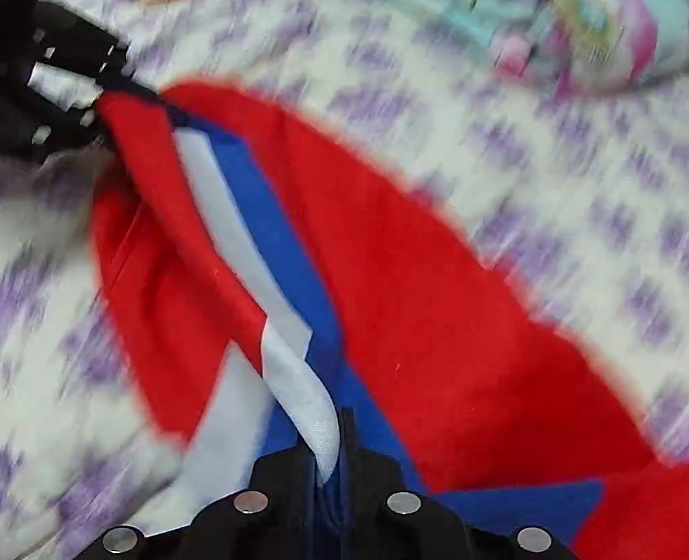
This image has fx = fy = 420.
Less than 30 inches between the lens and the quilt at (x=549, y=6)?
Yes

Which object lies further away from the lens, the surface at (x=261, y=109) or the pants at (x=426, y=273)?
The surface at (x=261, y=109)

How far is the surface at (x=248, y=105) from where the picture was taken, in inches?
10.2 inches

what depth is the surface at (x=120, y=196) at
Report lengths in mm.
227 millimetres

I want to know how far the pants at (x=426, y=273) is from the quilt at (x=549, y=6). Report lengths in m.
0.289 metres

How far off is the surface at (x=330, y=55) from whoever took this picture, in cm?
34.7 centimetres

